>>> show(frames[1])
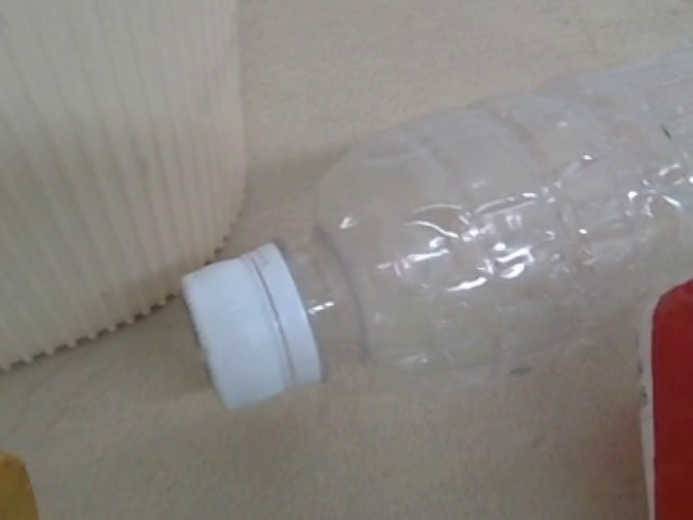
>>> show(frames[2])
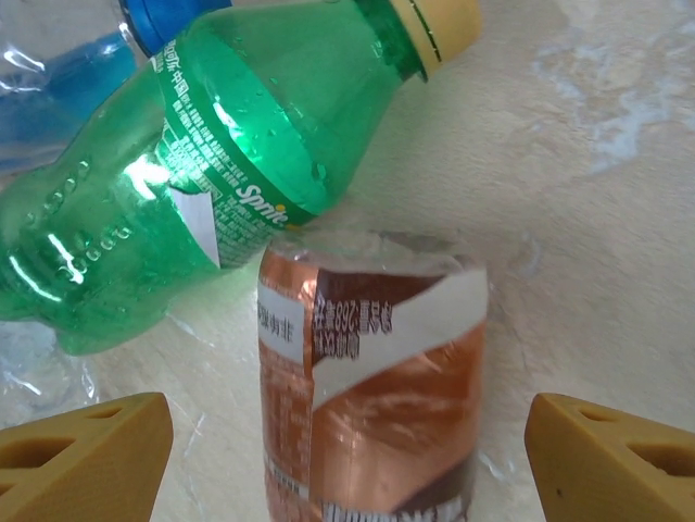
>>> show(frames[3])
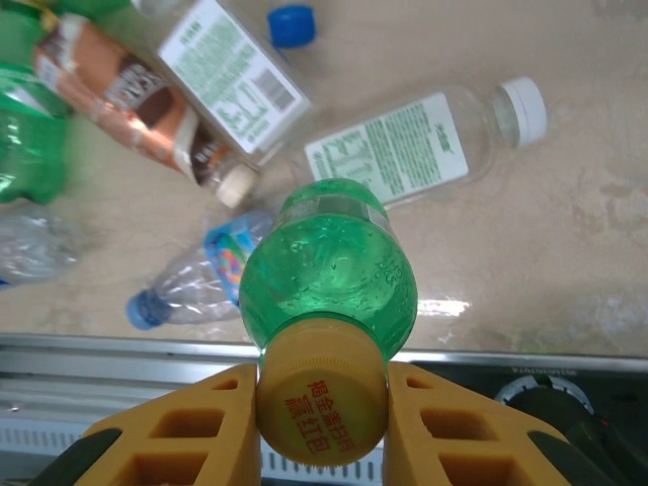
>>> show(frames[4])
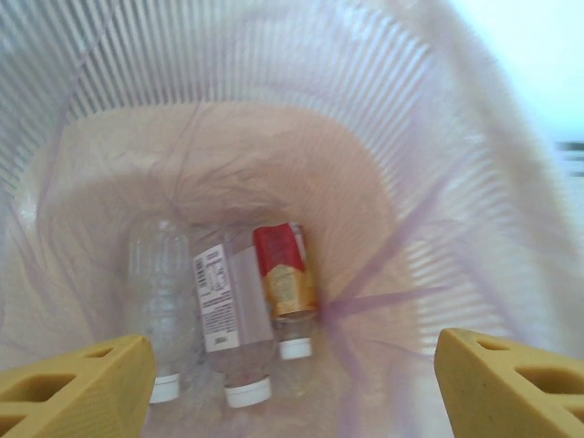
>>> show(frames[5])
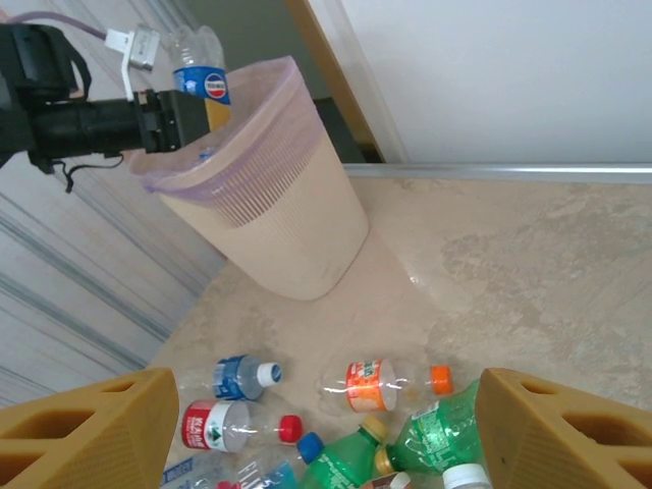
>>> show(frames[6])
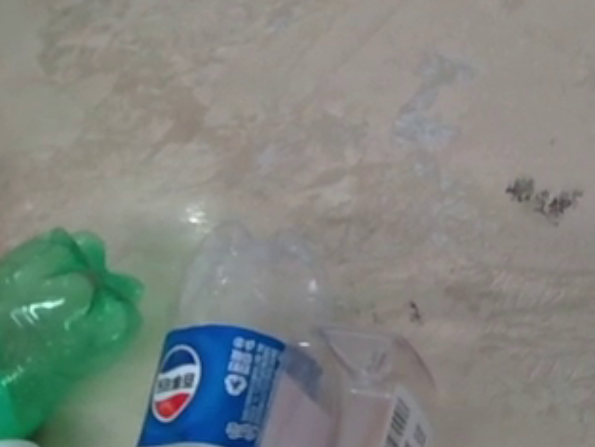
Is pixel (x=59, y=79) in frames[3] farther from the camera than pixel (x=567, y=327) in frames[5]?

no

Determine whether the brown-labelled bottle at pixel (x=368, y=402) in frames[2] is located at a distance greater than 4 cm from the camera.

yes

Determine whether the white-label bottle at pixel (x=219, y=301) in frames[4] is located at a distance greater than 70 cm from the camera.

no

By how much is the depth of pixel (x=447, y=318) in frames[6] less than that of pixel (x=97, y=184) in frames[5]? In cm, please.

41.9

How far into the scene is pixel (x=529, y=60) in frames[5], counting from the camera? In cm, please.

56.9

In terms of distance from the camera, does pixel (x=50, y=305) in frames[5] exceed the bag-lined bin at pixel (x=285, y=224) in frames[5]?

yes

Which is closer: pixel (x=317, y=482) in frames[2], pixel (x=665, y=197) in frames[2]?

pixel (x=317, y=482) in frames[2]

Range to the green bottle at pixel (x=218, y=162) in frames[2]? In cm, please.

9.8

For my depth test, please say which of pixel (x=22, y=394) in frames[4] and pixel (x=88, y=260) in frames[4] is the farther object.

pixel (x=88, y=260) in frames[4]

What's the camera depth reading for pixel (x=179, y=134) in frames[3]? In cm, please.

27.4

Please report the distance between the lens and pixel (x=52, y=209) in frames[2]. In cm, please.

11.6

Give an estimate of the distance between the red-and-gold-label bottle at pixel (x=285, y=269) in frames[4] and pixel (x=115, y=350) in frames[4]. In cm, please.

26.8

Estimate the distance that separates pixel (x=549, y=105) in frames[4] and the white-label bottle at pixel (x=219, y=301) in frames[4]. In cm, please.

56.3

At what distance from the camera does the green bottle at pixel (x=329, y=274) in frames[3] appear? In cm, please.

11.4

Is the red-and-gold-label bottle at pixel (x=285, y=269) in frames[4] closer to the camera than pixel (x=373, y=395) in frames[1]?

no

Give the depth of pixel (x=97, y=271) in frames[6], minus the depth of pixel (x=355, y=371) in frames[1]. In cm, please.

12.5

